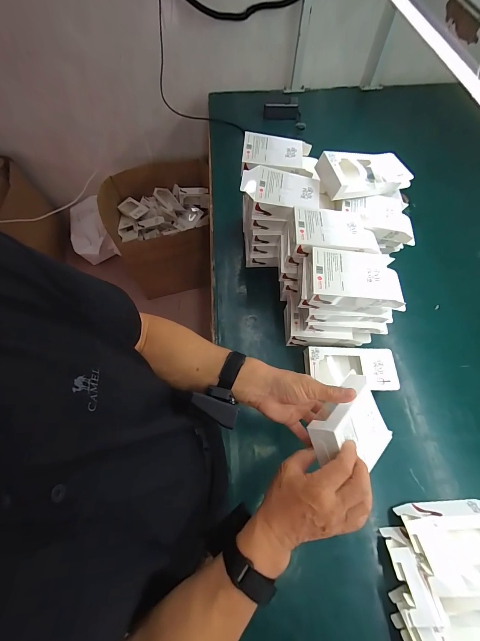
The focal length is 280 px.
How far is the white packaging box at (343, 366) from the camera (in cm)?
64.3
